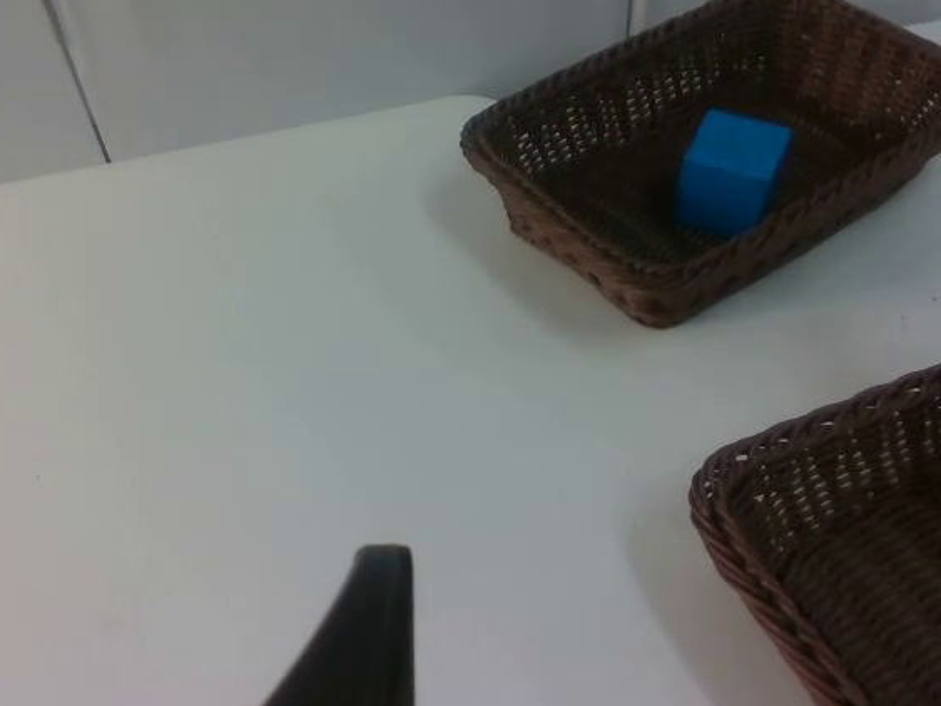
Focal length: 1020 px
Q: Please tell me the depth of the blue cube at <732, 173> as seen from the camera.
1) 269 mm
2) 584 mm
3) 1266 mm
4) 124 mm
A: 2)
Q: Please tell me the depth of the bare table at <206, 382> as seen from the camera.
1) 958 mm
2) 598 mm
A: 2)
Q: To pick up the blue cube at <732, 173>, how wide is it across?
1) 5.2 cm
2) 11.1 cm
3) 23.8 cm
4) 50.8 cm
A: 1)
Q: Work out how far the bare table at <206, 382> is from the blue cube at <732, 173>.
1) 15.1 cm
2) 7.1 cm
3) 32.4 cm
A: 3)
